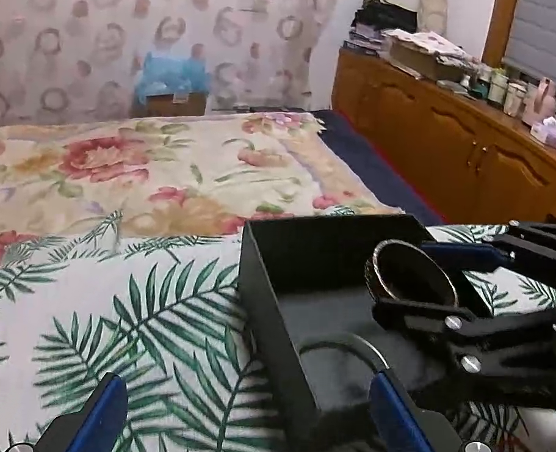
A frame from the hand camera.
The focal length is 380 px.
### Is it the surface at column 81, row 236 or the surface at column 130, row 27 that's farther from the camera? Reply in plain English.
the surface at column 130, row 27

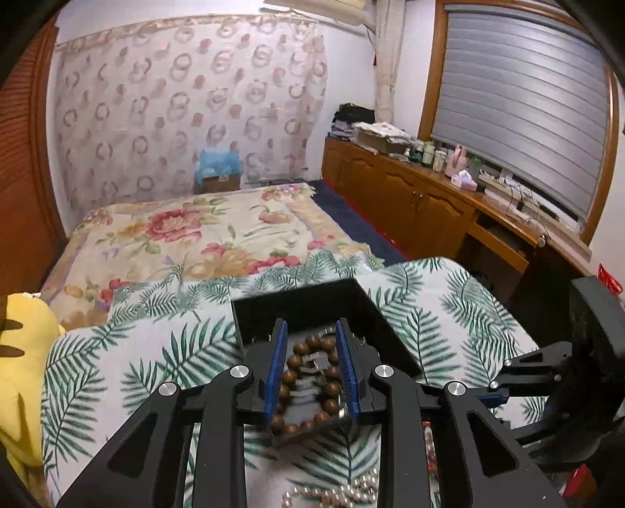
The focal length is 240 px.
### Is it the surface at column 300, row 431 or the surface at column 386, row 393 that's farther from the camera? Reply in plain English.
the surface at column 300, row 431

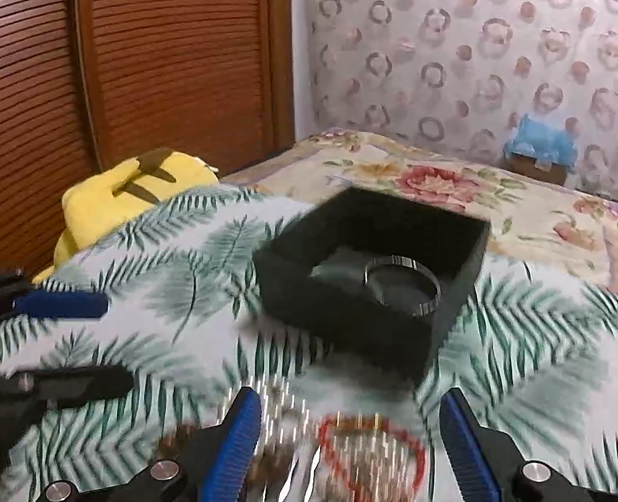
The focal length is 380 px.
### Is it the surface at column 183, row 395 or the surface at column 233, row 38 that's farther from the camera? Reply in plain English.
the surface at column 233, row 38

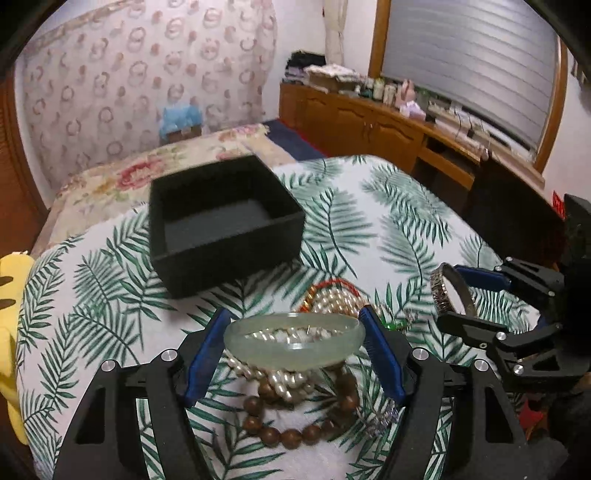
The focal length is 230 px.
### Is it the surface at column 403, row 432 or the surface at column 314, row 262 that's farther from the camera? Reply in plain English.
the surface at column 314, row 262

